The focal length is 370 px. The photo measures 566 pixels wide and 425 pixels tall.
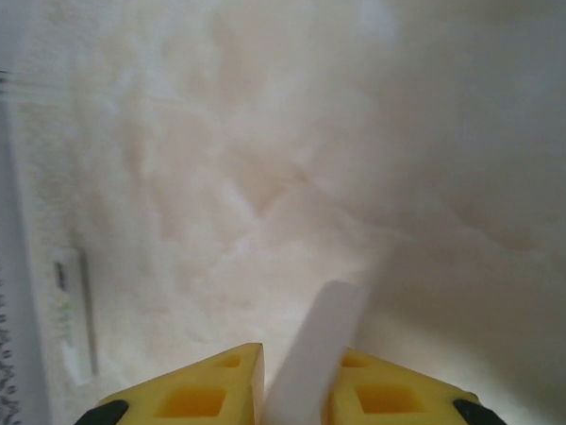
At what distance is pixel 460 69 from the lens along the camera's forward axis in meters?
0.09

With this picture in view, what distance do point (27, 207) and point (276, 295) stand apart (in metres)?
0.55

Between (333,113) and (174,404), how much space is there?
0.09 m

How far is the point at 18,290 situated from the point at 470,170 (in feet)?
2.45

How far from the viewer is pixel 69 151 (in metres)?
0.34

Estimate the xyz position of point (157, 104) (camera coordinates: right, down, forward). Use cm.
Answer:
(-6.8, -5.9, 20.3)

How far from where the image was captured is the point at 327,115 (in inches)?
4.59

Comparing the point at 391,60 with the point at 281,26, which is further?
the point at 281,26

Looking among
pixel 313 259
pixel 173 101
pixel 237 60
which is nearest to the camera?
pixel 313 259

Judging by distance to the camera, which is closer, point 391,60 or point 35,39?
point 391,60

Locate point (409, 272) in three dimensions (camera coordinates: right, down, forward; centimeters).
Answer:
(3.5, 1.6, 10.0)

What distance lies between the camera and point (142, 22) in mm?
207

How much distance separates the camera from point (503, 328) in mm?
84

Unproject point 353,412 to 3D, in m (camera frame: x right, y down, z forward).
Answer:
(0.011, 0.033, 0.059)

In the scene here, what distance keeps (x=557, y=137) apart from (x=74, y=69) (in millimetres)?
344

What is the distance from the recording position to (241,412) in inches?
2.37

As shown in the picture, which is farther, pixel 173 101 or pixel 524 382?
pixel 173 101

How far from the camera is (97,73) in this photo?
26.8 centimetres

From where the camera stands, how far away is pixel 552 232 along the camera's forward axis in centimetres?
7.5

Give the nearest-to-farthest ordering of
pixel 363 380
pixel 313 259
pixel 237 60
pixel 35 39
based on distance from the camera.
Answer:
1. pixel 363 380
2. pixel 313 259
3. pixel 237 60
4. pixel 35 39

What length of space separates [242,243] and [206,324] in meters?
0.06

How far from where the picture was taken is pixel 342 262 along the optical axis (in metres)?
0.12

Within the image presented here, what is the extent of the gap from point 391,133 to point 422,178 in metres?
0.01
